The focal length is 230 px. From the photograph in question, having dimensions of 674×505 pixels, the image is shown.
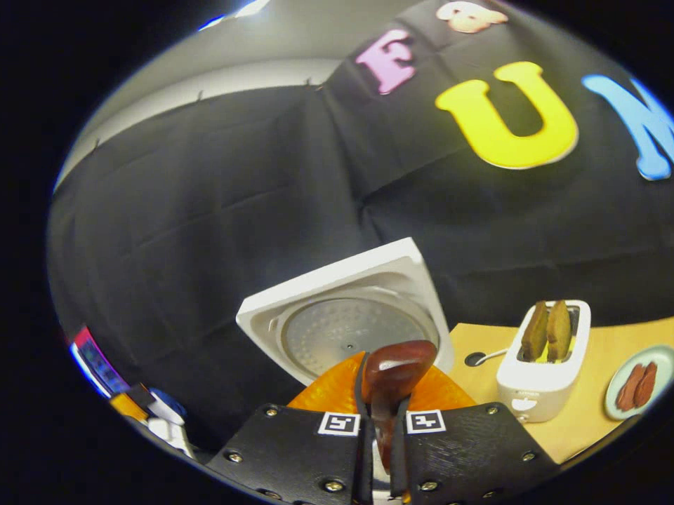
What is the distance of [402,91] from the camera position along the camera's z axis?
49.1 cm

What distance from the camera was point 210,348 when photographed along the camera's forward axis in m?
0.80

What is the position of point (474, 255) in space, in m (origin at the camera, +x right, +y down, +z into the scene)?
(0.369, 0.008, 0.524)

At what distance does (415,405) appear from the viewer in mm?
70

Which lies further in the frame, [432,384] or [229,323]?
[229,323]

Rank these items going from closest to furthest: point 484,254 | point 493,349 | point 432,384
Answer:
1. point 432,384
2. point 493,349
3. point 484,254

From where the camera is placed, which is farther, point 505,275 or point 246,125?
point 246,125

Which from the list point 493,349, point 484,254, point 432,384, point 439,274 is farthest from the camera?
point 439,274

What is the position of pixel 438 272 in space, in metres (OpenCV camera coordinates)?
(0.310, 0.070, 0.638)

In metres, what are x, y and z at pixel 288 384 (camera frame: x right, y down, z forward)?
(-0.274, 0.720, 0.907)

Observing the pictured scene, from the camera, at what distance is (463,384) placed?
0.36 metres

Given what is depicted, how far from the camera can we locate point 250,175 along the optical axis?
0.81 meters

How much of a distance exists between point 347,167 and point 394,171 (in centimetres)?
19.8

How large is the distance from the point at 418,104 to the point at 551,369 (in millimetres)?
734

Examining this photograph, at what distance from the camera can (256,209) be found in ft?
2.70

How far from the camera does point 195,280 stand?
0.78 metres

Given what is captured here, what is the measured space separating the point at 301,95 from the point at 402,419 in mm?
1045

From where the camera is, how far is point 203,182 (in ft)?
2.55

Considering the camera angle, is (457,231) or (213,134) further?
(213,134)

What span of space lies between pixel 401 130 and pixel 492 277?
1.802 feet

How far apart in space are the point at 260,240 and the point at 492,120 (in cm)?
85.4

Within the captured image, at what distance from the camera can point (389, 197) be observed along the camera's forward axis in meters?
0.70

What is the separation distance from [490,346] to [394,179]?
62.1 cm
